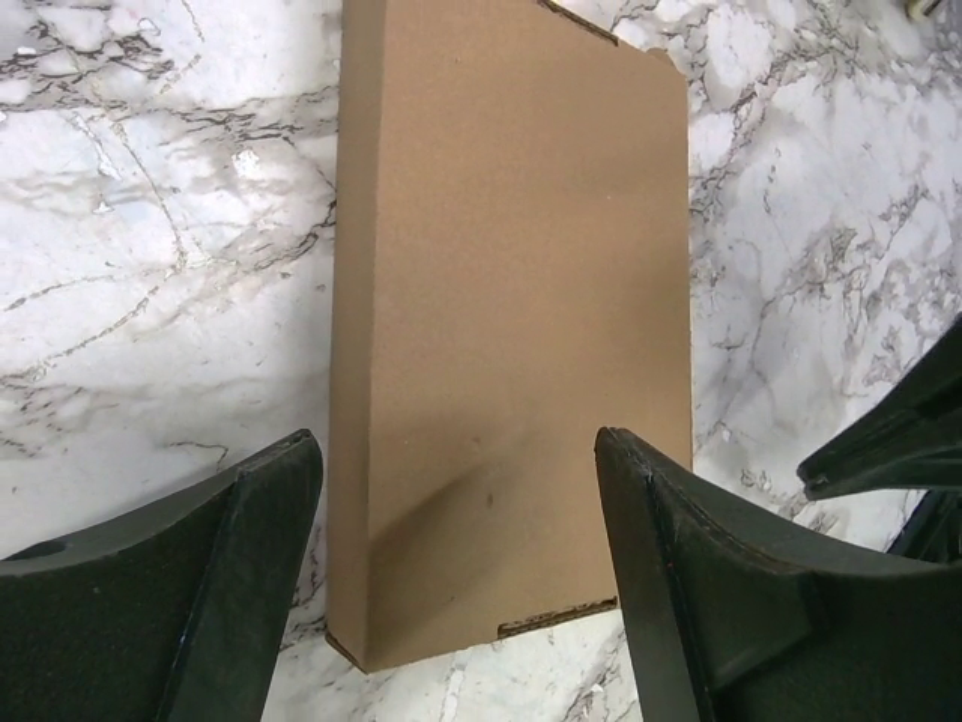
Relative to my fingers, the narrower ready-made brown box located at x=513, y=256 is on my right.
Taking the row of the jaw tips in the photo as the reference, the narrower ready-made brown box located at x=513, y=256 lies above it.
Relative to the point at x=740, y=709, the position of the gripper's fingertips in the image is higher.
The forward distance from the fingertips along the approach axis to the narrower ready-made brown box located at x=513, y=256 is 0.057 metres.
